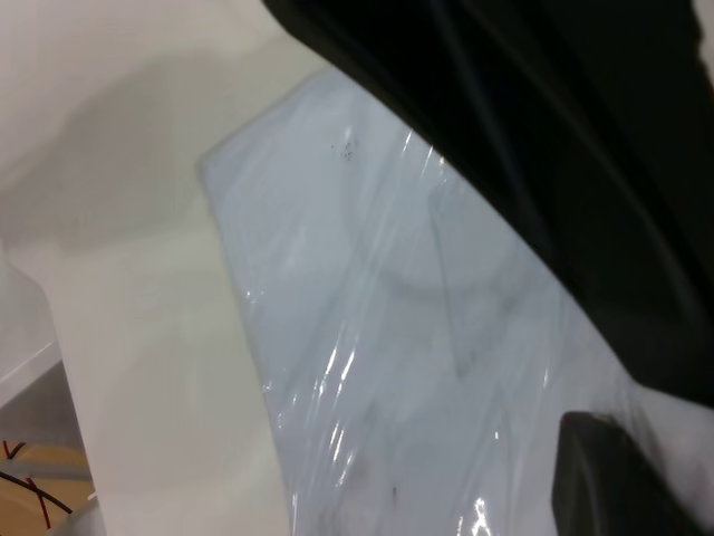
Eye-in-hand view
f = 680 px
- What's the 3D distance point (209, 31) to point (56, 87) (m)? Just the number.
= 0.117
- What depth would a depth sensor at the camera report for point (157, 267) (m)? Just the number.
= 0.327
- Estimate how far point (39, 155) lies from point (125, 109) in the physical scene. Measure in m. Just the number.
= 0.067
- Can you see whether point (39, 155) or point (252, 77) is farther from the camera?
= point (39, 155)
- Which of point (56, 87) and point (209, 31) is at the greater distance from the camera?
= point (56, 87)
- Find the depth of point (164, 121). Measure in m. Just the number.
= 0.354
- How far from point (157, 267) is point (252, 77) (m)? Just the number.
= 0.103
